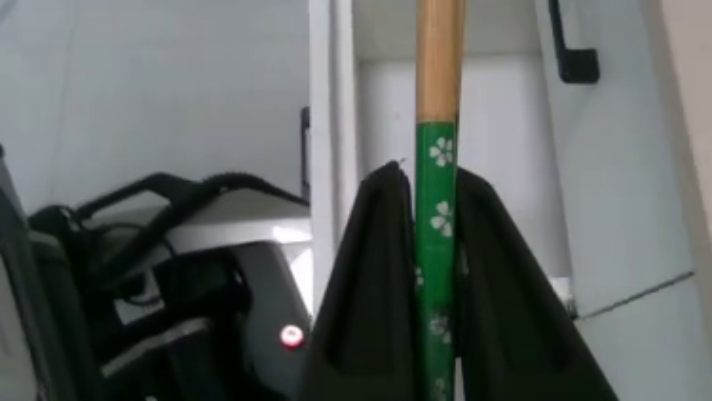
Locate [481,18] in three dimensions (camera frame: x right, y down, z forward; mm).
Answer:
(132, -191, 644)

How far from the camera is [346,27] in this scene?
0.612 metres

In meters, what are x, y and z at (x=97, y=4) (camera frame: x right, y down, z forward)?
(-0.513, -0.390, 1.250)

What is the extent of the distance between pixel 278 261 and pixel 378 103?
247 mm

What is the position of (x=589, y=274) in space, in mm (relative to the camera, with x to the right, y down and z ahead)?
(159, 51, 415)

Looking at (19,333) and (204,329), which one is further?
(204,329)

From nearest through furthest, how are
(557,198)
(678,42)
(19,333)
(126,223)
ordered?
(678,42) → (19,333) → (557,198) → (126,223)

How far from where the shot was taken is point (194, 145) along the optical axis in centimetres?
111.9

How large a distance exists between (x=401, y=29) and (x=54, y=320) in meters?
0.444

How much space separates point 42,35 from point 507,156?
40.71 inches

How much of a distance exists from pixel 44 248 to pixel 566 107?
37.5 centimetres

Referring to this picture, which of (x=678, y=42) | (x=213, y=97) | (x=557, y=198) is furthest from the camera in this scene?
(x=213, y=97)

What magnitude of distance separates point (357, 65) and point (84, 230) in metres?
0.409

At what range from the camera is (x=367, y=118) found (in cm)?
70.4

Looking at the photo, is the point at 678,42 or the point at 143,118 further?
the point at 143,118

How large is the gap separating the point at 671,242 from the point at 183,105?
0.995 m

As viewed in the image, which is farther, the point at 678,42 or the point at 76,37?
the point at 76,37

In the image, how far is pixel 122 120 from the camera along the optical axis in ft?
3.827

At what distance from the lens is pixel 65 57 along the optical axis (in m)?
1.233

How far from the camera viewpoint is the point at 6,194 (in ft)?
1.179

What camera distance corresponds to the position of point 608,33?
1.167 ft

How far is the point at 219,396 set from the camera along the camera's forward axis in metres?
0.802

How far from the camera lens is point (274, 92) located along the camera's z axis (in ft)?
3.637
